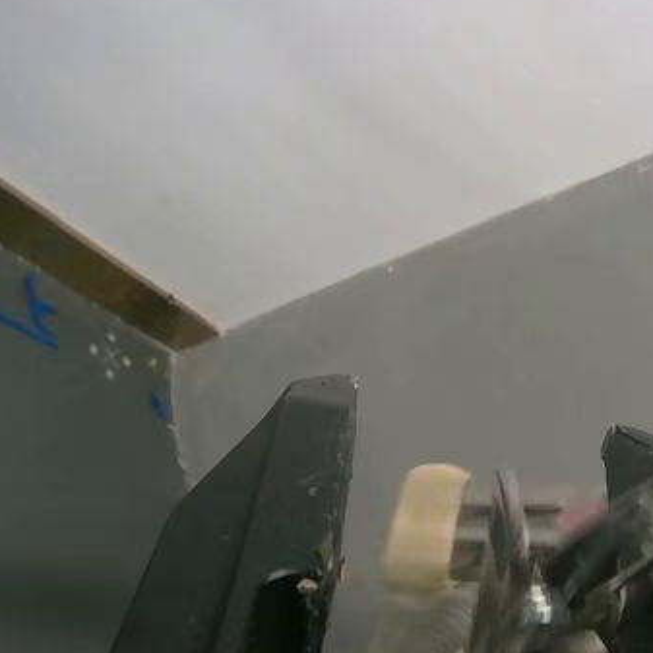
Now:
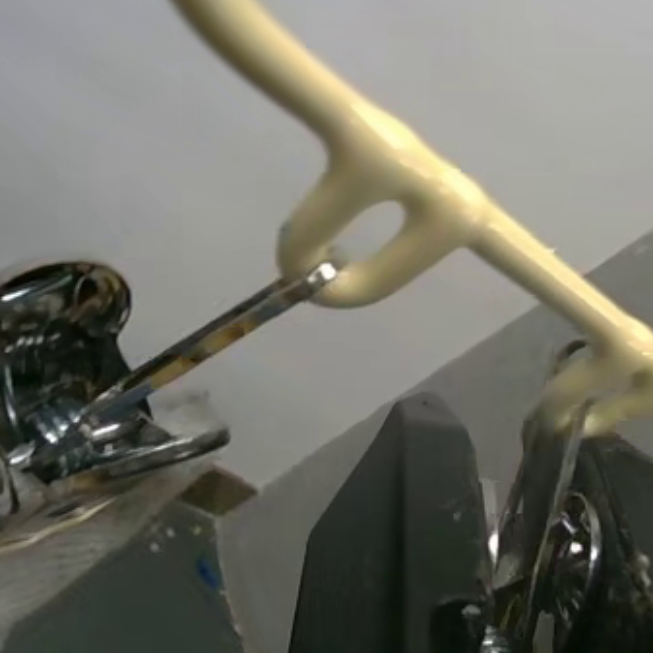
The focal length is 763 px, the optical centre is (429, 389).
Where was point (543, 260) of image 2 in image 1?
moved
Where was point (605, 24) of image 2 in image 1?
out of view
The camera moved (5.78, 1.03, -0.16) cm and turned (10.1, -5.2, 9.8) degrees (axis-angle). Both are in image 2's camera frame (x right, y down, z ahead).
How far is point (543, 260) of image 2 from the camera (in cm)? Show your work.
In image 1: it moved, so can't triangulate
Estimated depth ~ 7.9 cm
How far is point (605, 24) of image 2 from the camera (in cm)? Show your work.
In image 1: out of view, so can't triangulate
Estimated depth ~ 74.6 cm
